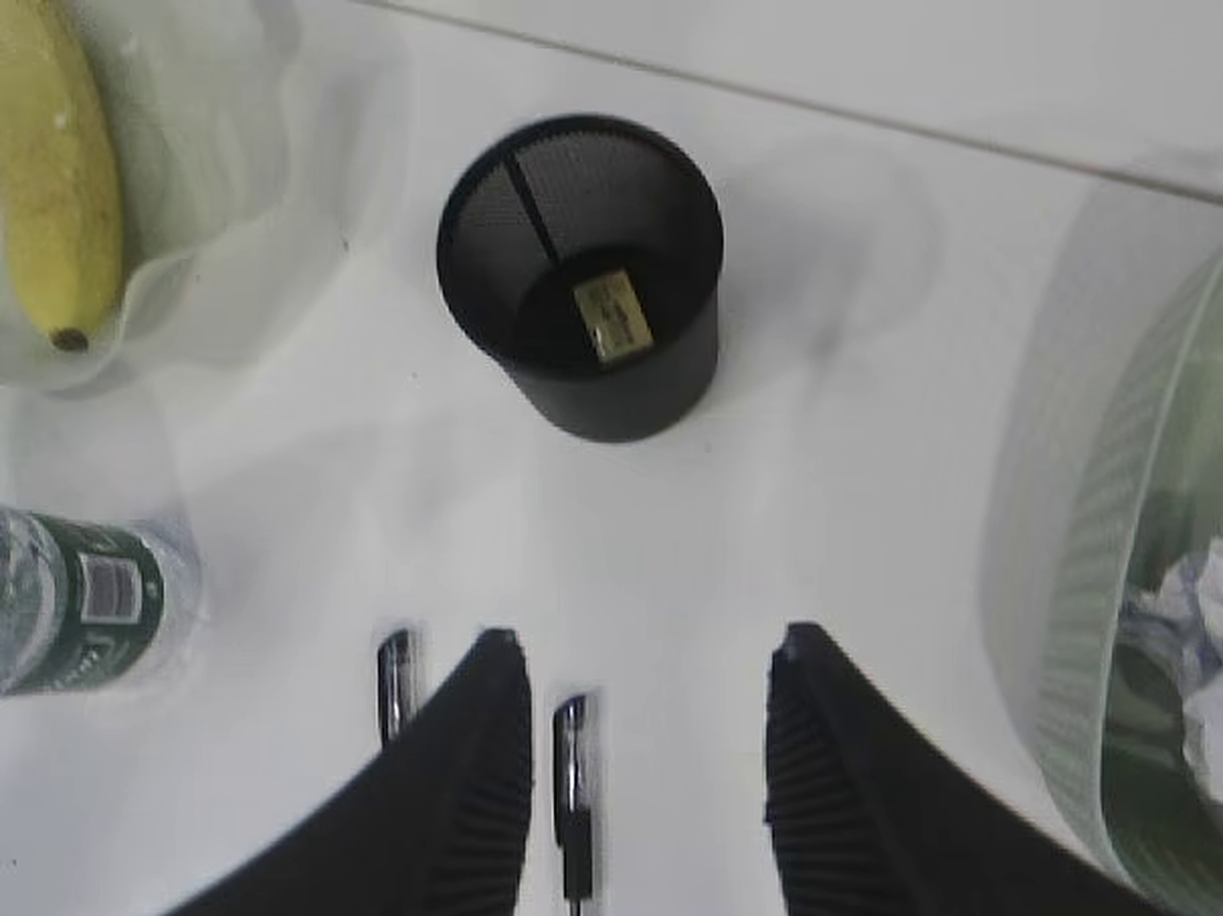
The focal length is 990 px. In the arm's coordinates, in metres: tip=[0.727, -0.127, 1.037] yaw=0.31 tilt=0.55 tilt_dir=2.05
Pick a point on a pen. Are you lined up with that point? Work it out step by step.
Pen: at (573, 813)
Going straight down, the gripper lands at: (699, 594)
Offset right in the picture ~ -0.045 m
Offset up in the picture ~ -0.074 m
Picture right, in the arm's axes = (cos(yaw), sin(yaw)) = (cos(0.31), sin(0.31)) = (0.952, 0.305)
Picture up, in the arm's axes = (-sin(yaw), cos(yaw)) = (-0.305, 0.952)
Move = offset right * picture right + offset up * picture up = -0.045 * (0.952, 0.305) + (-0.074) * (-0.305, 0.952) = (-0.020, -0.084) m
New position = tip + move = (0.727, -0.127) + (-0.020, -0.084) = (0.707, -0.211) m
Distance to move = sqrt((-0.020)**2 + (-0.084)**2) = 0.086 m
Lined up (within 0.02 m)? 0.086 >= 0.02, so no
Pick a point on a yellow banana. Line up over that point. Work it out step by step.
Yellow banana: at (61, 191)
Going straight down, the gripper lands at: (699, 594)
Offset right in the picture ~ -0.236 m
Offset up in the picture ~ 0.152 m
Picture right, in the arm's axes = (cos(yaw), sin(yaw)) = (cos(0.31), sin(0.31)) = (0.952, 0.305)
Picture up, in the arm's axes = (-sin(yaw), cos(yaw)) = (-0.305, 0.952)
Move = offset right * picture right + offset up * picture up = -0.236 * (0.952, 0.305) + 0.152 * (-0.305, 0.952) = (-0.271, 0.073) m
New position = tip + move = (0.727, -0.127) + (-0.271, 0.073) = (0.456, -0.054) m
Distance to move = sqrt((-0.271)**2 + 0.073**2) = 0.281 m
Lined up already (within 0.02 m)? 0.281 >= 0.02, so no
